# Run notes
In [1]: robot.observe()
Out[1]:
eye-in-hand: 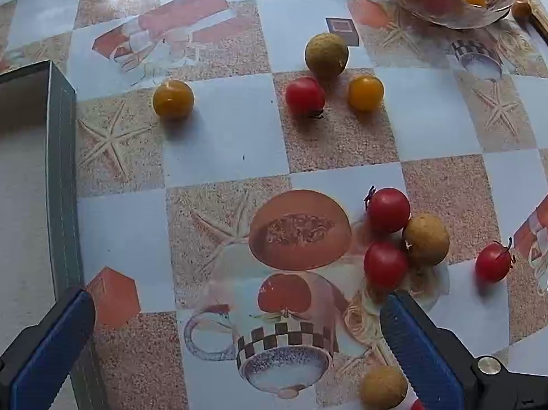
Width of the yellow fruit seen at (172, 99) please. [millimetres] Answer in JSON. {"value_mm": 23}
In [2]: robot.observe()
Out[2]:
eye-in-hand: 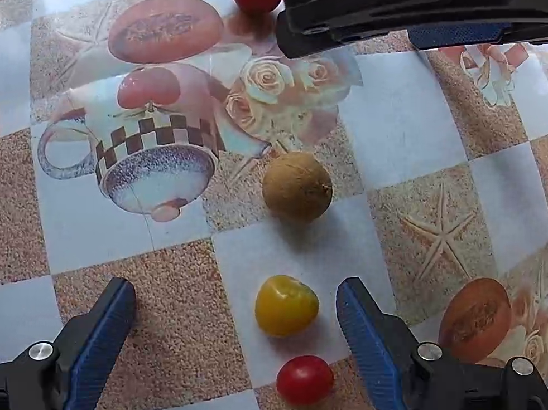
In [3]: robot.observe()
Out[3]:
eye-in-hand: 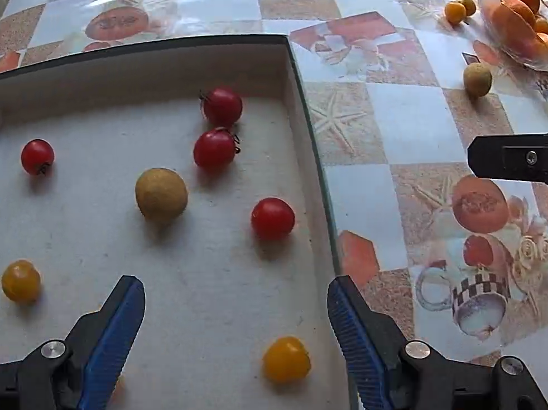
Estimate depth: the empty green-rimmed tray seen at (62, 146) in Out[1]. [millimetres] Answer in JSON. {"value_mm": 171}
